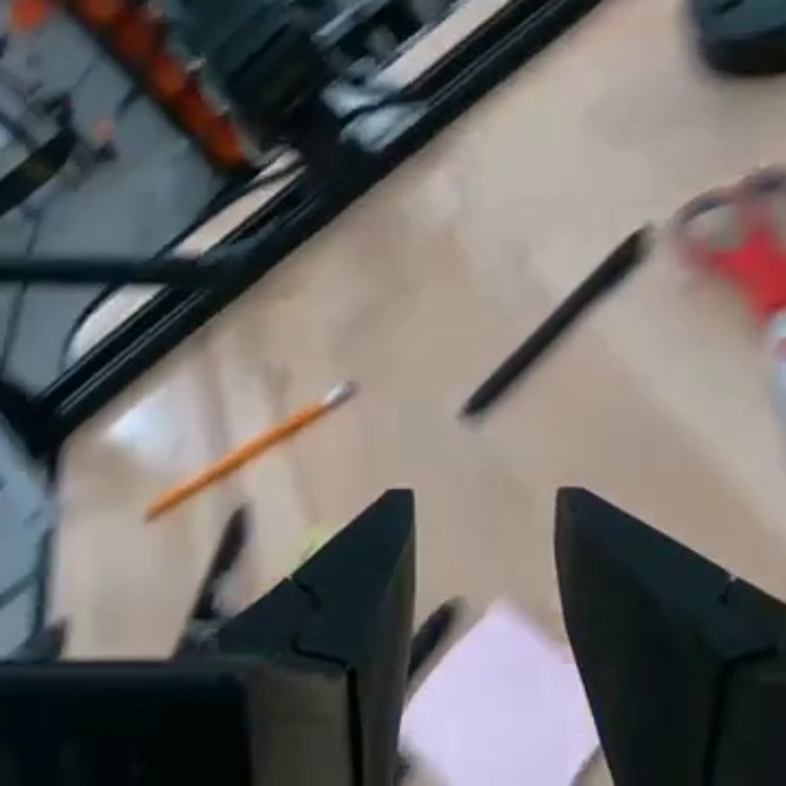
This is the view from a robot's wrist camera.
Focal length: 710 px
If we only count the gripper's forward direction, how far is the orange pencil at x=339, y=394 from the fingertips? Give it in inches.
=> About 13.3in.
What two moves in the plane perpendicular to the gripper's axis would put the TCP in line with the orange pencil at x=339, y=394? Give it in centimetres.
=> Shift 6.0cm left and 10.5cm down.
